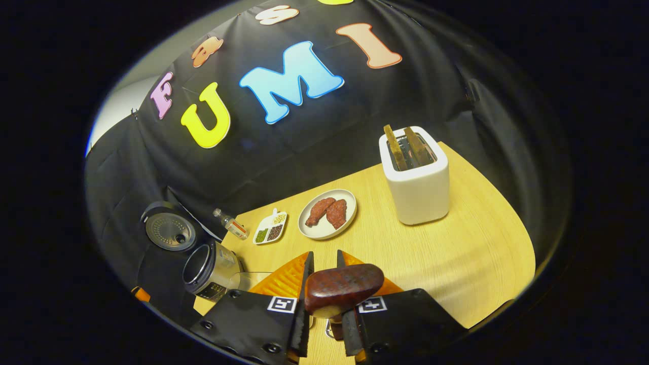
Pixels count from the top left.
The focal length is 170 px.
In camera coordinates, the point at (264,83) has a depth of 0.496 meters.
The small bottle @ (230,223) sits 0.613 meters from the camera.
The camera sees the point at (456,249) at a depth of 0.211 meters.
